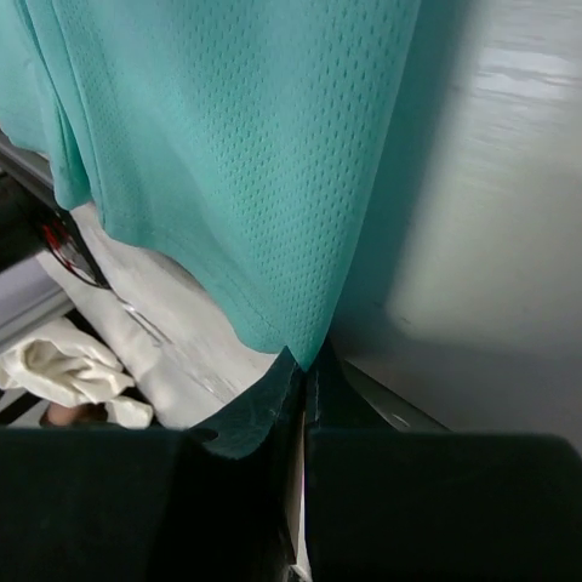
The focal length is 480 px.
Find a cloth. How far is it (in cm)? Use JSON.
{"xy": [61, 364], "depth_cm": 69.1}
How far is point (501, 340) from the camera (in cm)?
9.2
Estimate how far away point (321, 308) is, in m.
0.12
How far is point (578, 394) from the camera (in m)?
0.09
